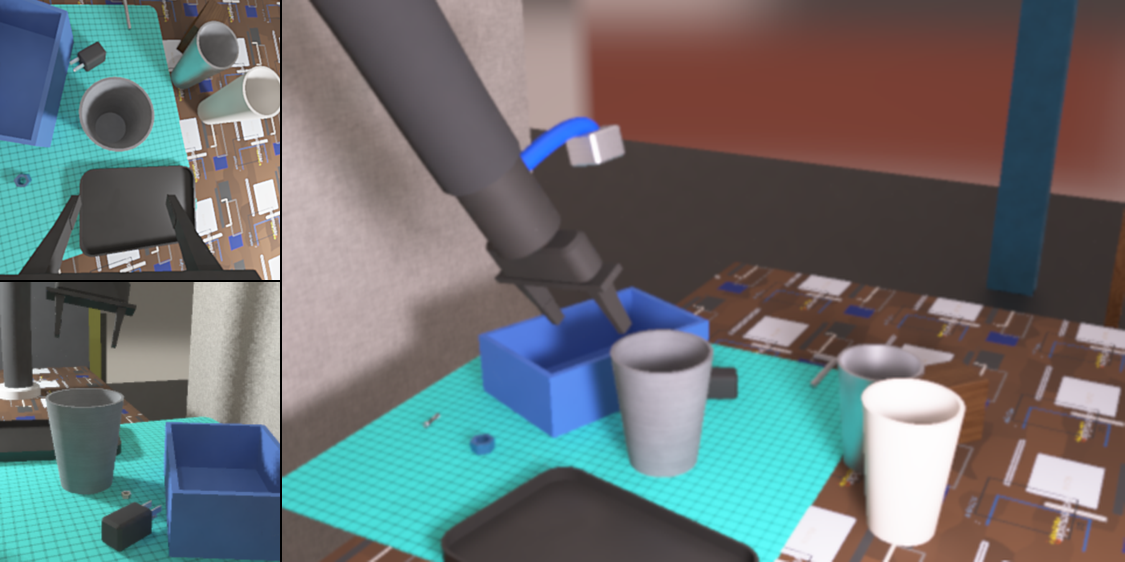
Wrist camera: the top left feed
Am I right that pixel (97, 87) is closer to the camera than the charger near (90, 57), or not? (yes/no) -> yes
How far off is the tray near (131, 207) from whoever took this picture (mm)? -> 268 millimetres
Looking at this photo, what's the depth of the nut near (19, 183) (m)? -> 0.217 metres
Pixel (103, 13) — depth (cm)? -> 28.4 centimetres
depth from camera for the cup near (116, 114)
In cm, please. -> 27.2 centimetres
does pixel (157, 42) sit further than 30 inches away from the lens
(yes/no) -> no
